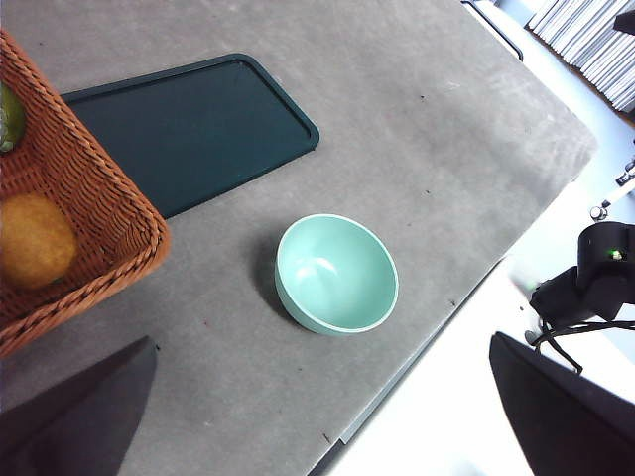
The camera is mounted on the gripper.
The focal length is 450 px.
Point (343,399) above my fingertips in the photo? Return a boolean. False
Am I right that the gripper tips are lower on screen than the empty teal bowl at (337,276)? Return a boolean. True
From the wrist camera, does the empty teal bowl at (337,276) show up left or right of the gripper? right
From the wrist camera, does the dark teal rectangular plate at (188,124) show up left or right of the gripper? left
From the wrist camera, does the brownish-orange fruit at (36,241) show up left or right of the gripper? left
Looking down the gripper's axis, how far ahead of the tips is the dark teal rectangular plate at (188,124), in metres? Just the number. 0.398
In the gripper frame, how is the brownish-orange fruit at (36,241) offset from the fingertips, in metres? 0.202 left, then 0.041 down, then 0.189 forward
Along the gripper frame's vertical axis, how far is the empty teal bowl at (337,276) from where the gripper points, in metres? 0.128 down
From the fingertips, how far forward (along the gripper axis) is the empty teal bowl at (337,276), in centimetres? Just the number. 31.5
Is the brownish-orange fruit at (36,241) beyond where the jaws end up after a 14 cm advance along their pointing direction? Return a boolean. True
